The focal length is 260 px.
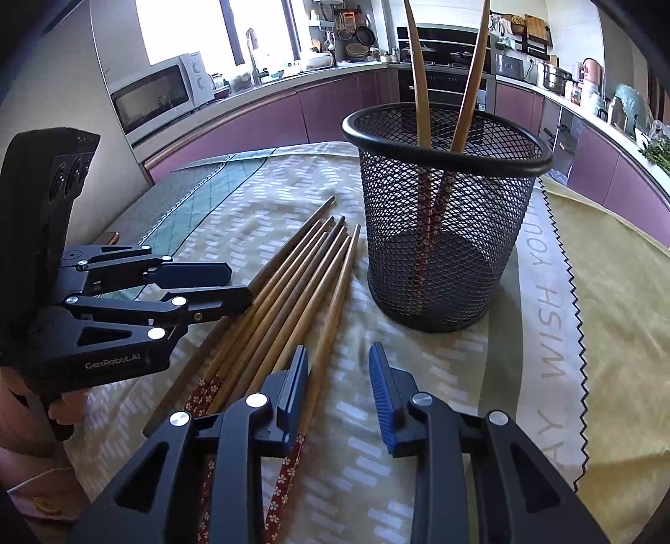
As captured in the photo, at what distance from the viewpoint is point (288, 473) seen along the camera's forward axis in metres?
0.092

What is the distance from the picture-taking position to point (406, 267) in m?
0.105

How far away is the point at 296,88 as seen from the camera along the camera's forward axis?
811mm

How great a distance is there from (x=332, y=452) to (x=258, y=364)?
0.059 metres

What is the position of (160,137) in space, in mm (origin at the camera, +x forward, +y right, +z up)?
(444, -442, 383)

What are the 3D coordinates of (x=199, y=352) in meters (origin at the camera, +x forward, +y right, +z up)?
(0.135, -0.082, -0.038)

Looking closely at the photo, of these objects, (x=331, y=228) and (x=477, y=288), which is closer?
(x=477, y=288)

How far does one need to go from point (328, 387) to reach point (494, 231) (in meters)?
0.100

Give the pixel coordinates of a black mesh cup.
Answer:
(444, 234)

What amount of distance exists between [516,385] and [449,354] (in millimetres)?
41

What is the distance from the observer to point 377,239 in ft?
0.364

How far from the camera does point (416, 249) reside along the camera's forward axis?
0.094 m

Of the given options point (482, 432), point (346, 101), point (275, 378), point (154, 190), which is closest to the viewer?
point (482, 432)

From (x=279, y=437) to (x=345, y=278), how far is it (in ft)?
0.342

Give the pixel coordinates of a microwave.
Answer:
(155, 96)

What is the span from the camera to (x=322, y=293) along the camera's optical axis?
15.1cm

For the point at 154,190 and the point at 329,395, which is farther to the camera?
the point at 154,190

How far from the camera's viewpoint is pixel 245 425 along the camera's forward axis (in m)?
0.064

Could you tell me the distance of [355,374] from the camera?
0.120 meters

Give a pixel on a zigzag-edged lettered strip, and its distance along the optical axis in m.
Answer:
(557,293), 0.125 m
